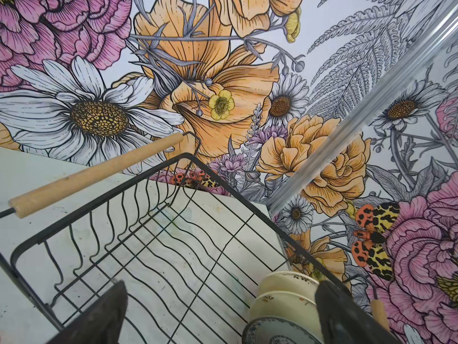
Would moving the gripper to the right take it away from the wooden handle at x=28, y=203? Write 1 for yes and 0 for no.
1
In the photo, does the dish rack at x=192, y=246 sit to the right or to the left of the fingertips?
left
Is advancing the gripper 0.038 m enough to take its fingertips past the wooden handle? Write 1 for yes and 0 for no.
0
